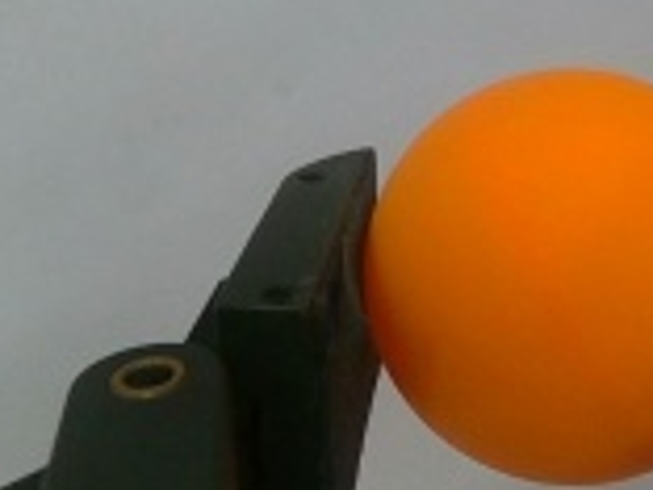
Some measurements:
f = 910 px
Which has the larger distance to the camera, point column 228, row 48 or the orange ball near column 575, row 274? Write None for anything that's not in the picture. Answer: Point column 228, row 48
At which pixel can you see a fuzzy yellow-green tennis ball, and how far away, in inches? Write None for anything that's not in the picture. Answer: None
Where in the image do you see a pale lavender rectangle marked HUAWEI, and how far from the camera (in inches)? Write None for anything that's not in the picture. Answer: None
